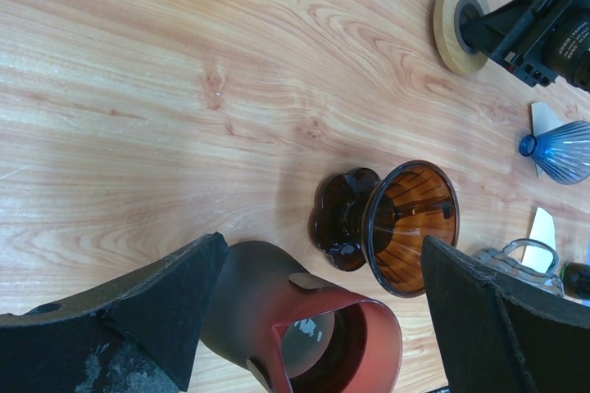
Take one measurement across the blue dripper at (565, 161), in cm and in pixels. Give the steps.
Real size ≈ 8.2 cm
Edges: (555, 128), (572, 183)
Apparent size = sqrt((572 - 555)^2 + (183 - 128)^2) = 58 px
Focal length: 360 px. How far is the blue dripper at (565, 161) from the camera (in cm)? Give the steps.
Distance from the camera = focal length * real size / apparent size = 360 * 8.2 / 58 = 50.9 cm
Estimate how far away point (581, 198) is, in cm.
66.8
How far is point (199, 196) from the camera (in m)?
0.26
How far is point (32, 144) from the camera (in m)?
0.20
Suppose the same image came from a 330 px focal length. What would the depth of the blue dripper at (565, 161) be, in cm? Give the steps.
Distance from the camera = focal length * real size / apparent size = 330 * 8.2 / 58 = 46.7 cm
